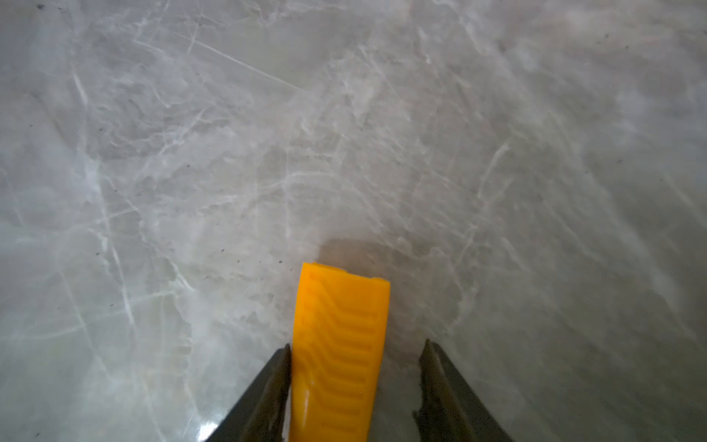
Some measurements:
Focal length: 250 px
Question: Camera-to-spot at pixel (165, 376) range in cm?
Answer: 10.4 cm

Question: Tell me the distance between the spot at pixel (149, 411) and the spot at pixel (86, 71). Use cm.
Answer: 15.9 cm

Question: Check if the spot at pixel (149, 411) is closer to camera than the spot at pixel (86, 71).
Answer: yes

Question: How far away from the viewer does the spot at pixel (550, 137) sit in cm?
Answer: 11.0 cm

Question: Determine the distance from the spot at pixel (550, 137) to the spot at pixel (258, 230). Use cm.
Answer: 13.6 cm

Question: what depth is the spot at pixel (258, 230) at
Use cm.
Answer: 11.1 cm

